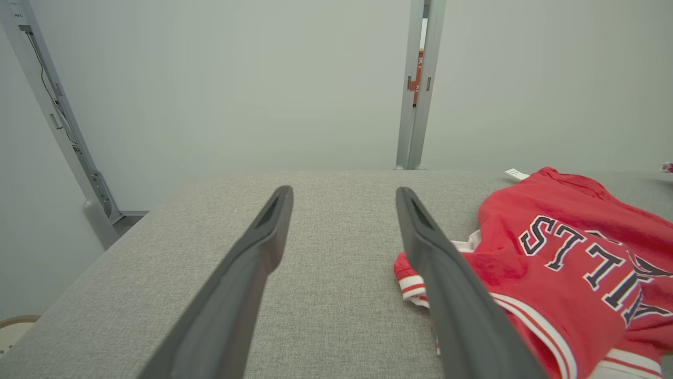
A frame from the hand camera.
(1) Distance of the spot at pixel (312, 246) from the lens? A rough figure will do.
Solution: 0.30 m
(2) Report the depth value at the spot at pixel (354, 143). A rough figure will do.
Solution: 0.77 m
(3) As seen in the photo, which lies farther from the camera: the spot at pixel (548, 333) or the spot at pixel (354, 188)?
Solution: the spot at pixel (354, 188)
